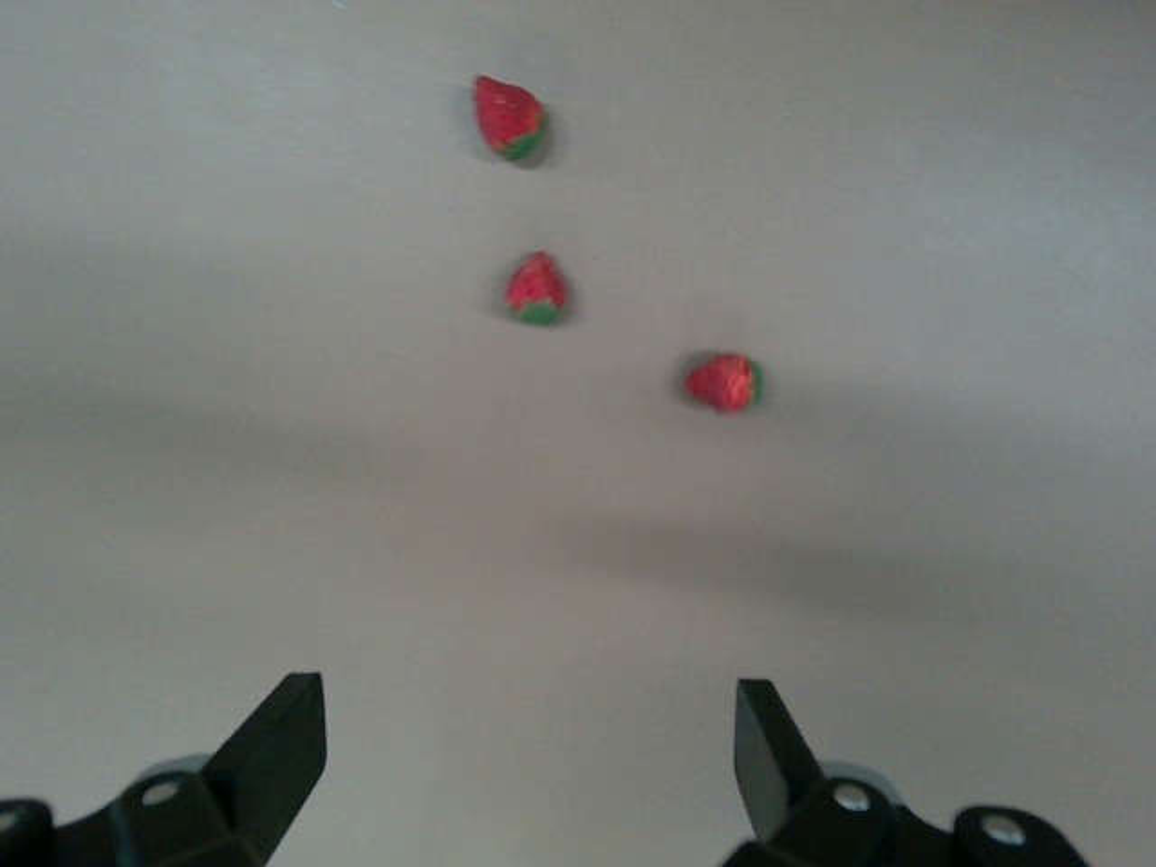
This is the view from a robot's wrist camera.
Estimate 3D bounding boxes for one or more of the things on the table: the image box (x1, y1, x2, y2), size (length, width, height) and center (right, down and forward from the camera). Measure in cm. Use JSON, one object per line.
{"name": "red strawberry", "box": [473, 76, 545, 161], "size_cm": [3.4, 3.1, 2.5], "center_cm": [-3.2, -15.1, 33.6]}
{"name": "red strawberry", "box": [504, 251, 565, 325], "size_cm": [3.1, 2.9, 2.5], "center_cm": [-2.0, -7.3, 35.7]}
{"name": "red strawberry", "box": [685, 352, 762, 414], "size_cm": [3.5, 3.0, 2.4], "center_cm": [7.8, -2.8, 36.9]}

